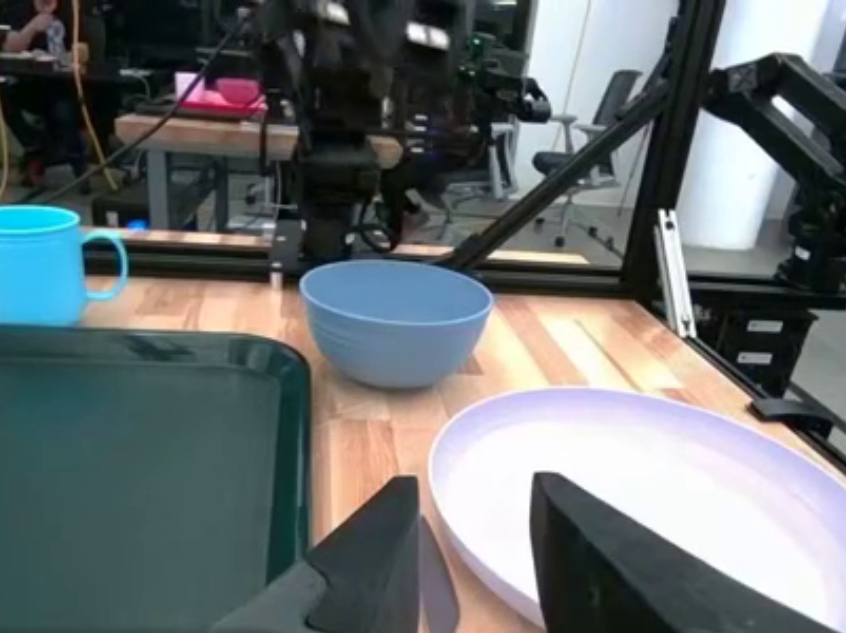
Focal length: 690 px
- Does reaching the tray at column 15, row 477 mean moving the hand left or right?
- left
- What's the forward offset of the tray at column 15, row 477 from the fingertips along the tool axis?
- 24.7 cm
